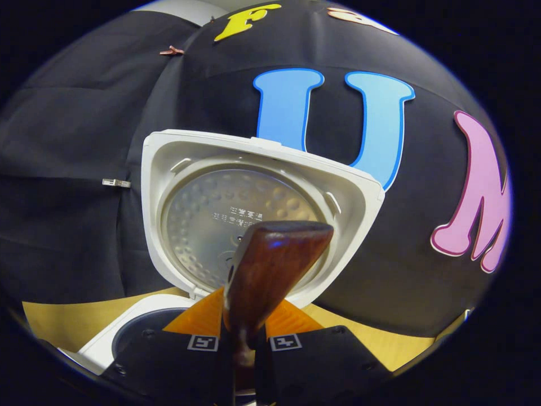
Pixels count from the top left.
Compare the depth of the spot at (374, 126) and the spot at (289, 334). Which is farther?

The spot at (374, 126), it's more distant.

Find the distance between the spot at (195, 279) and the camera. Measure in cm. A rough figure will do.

It's roughly 19 centimetres from the lens.

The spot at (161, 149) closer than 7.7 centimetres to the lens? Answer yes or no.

No

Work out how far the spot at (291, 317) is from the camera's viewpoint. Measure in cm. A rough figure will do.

The depth is 9 centimetres.

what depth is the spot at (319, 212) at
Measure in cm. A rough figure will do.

Approximately 15 centimetres.

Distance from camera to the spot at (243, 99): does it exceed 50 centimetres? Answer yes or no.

No

